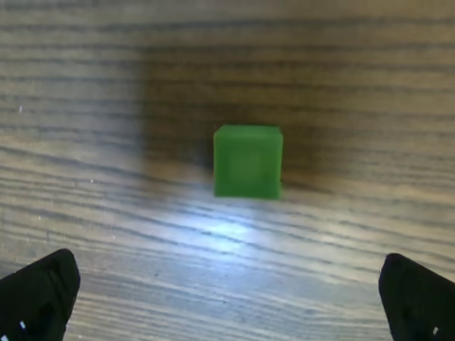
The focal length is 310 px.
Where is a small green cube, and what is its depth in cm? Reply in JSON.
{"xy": [248, 162], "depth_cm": 11.9}
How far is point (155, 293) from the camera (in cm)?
16.9
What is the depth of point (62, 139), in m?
0.15
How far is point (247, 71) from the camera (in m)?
0.14
